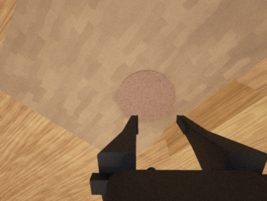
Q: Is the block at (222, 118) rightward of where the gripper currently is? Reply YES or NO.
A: YES
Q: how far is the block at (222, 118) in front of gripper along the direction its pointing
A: 0.9 inches.
